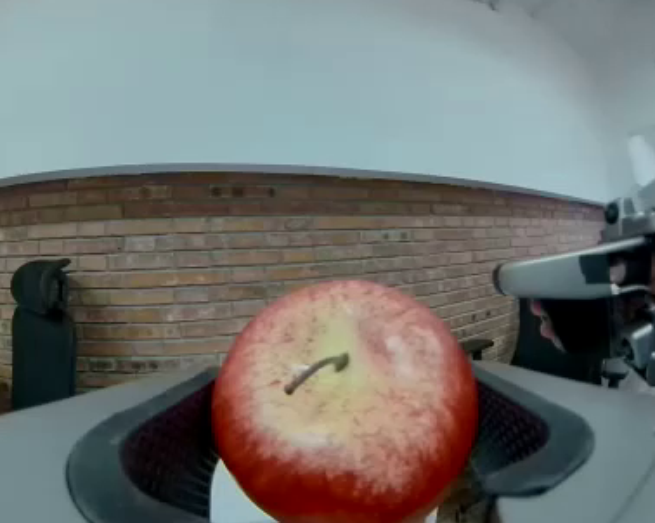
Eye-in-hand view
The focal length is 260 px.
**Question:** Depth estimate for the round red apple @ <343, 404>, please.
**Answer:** 0.059 metres

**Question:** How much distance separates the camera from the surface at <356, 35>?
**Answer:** 0.810 metres

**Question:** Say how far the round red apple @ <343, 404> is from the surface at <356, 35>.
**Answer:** 1.184 metres

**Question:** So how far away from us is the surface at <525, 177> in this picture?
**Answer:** 1.119 metres

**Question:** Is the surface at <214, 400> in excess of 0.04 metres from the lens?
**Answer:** yes

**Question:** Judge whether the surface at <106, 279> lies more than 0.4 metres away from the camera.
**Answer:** yes

